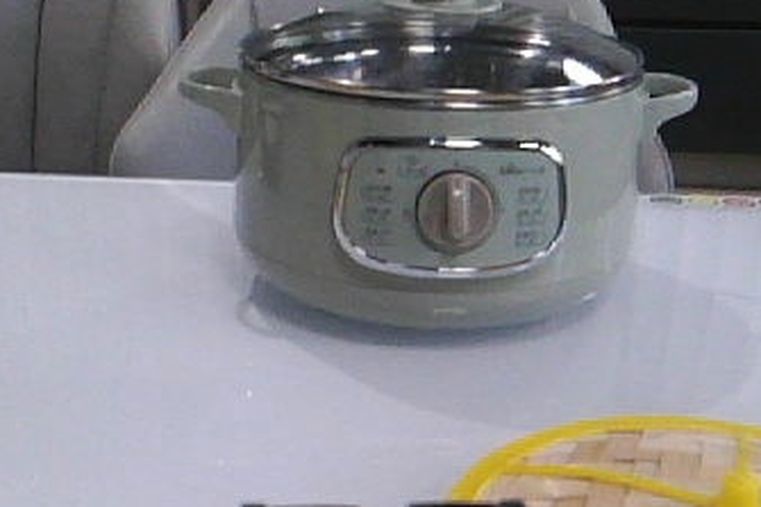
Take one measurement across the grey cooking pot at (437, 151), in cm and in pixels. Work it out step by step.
True size ≈ 25.1 cm
Edges: (243, 46), (620, 262)
Size in pixels = sqrt((620 - 243)^2 + (262 - 46)^2) = 434 px
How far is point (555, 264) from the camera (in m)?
0.601
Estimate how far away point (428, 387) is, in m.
0.579
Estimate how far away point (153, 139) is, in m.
0.954
